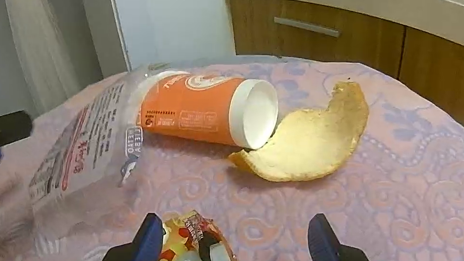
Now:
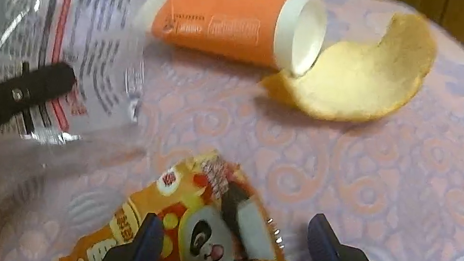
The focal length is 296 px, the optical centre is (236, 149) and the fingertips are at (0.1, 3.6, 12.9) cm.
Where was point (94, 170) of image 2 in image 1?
[102, 229]
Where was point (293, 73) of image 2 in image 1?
[251, 149]
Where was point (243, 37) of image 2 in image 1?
[206, 126]
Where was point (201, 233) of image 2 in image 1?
out of view
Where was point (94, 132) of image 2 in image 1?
[99, 192]
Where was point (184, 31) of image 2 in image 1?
[161, 125]
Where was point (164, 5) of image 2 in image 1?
[146, 99]
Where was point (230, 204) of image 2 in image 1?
[205, 247]
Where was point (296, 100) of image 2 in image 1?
[255, 170]
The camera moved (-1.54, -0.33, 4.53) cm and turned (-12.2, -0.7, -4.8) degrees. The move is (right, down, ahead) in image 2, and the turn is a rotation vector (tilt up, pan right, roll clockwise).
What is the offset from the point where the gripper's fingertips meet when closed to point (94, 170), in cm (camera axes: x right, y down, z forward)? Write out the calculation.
In image 1: (102, 229)
Lens distortion: too large to triangulate
Depth ~ 15.9 cm
Right of the camera ~ -8.3 cm
Down from the camera ~ 1.2 cm
From the fingertips = (right, down, depth) - fingertips = (-8.3, 1.2, 15.9) - (0.1, 3.6, 12.9) = (-8.4, -2.4, 3.0) cm
Between the fingers? no
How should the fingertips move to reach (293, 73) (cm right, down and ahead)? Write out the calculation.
In image 1: (251, 149)
Lens distortion: too large to triangulate
Depth ~ 17.1 cm
Right of the camera ~ 3.4 cm
Down from the camera ~ -4.5 cm
From the fingertips = (right, down, depth) - fingertips = (3.4, -4.5, 17.1) - (0.1, 3.6, 12.9) = (3.3, -8.1, 4.2) cm
Between the fingers? no
